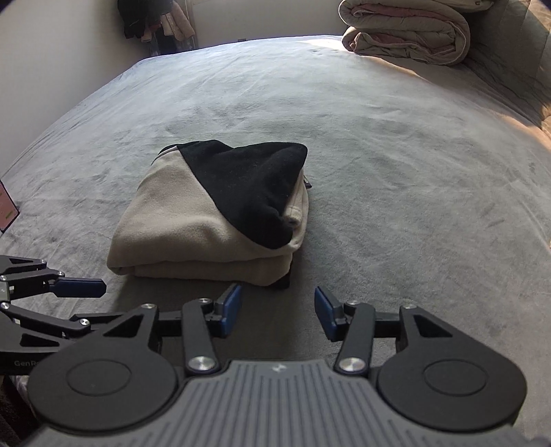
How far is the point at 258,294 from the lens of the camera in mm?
209

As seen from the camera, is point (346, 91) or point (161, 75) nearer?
point (346, 91)

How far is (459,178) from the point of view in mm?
275

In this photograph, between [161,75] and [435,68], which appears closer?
[435,68]

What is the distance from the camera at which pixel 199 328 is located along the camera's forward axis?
7.5cm

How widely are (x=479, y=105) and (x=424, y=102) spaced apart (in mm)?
176

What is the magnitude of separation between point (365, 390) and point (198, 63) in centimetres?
122.9

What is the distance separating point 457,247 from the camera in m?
0.211

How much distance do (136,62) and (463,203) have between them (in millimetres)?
2946

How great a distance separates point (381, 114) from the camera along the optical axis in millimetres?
401

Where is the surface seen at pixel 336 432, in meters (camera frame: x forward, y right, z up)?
(0.036, 0.011, -0.038)

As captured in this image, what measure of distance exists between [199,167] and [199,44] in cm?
273.3

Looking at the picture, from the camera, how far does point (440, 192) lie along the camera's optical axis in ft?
0.863

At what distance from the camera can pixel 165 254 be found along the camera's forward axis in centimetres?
19.6

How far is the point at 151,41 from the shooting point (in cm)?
187.6

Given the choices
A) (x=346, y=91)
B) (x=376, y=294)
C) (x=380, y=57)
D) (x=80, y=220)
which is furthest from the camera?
(x=380, y=57)

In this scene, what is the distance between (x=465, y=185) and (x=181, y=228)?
13.11 inches

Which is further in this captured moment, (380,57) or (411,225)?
(380,57)

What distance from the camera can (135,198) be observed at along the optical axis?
0.244 meters

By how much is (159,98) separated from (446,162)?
0.749 m

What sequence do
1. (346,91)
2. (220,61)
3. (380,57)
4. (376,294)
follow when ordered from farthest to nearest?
1. (220,61)
2. (380,57)
3. (346,91)
4. (376,294)

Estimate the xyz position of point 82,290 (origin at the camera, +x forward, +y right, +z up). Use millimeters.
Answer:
(178, -175, -56)

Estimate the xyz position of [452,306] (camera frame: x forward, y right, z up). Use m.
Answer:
(0.176, 0.152, -0.067)
